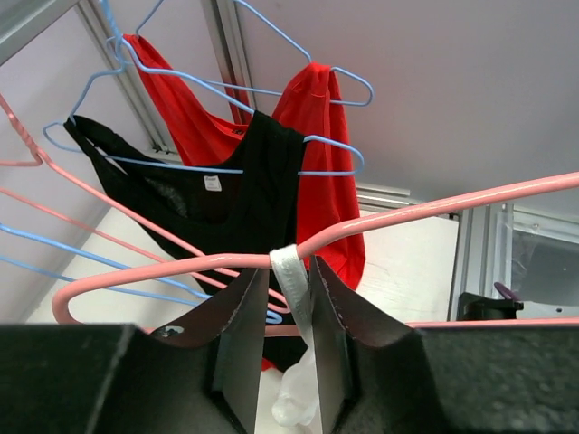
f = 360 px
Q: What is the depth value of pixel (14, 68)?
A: Its depth is about 549 millimeters.
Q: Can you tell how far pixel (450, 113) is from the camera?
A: Depth: 537 millimeters.
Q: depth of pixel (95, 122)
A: Pixel (95, 122) sits about 399 millimeters away.
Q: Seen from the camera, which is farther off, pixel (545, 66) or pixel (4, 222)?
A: Pixel (4, 222) is the farther one.
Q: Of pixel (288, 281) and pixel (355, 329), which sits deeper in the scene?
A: pixel (288, 281)
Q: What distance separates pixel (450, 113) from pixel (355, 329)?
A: Estimated: 549 millimeters.
